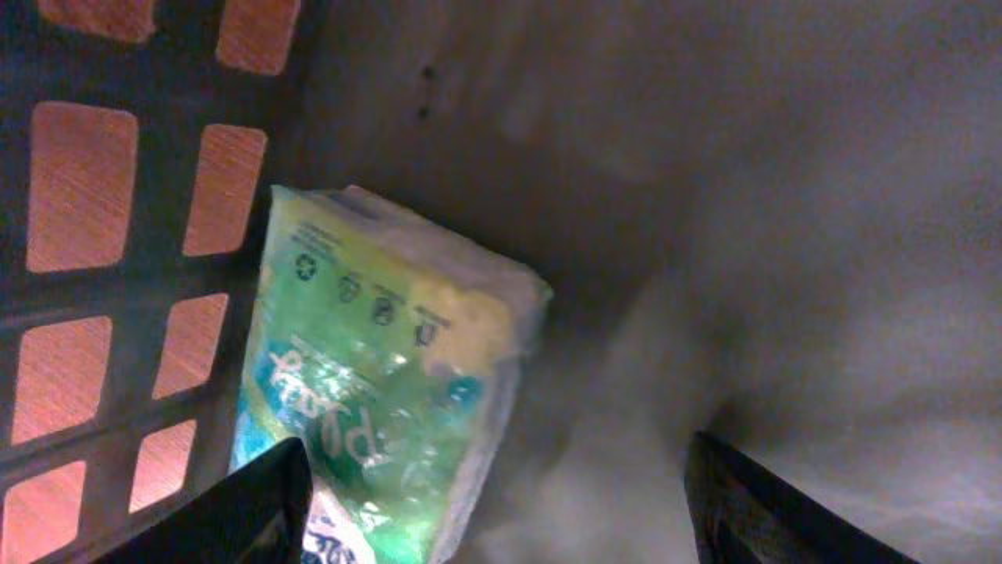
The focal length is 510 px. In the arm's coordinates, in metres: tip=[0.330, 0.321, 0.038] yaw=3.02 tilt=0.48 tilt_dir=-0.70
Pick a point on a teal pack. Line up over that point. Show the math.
Teal pack: at (398, 314)
Going straight down, the gripper lands at: (498, 462)
Gap right in the picture ≈ -0.012 m
Gap up in the picture ≈ 0.031 m
Picture right, in the arm's axes = (cos(yaw), sin(yaw)) = (cos(3.02), sin(3.02)) = (-0.993, 0.121)
Picture up, in the arm's axes = (-sin(yaw), cos(yaw)) = (-0.121, -0.993)
Move = gap right · picture right + gap up · picture up = -0.012 · (-0.993, 0.121) + 0.031 · (-0.121, -0.993) = (0.008, -0.032) m
New position = tip + move = (0.330, 0.321) + (0.008, -0.032) = (0.338, 0.289) m
Distance to move = √(0.008² + (-0.032)²) = 0.033 m
Lined up before moving (within 0.02 m)? 0.033 ≥ 0.02, so no
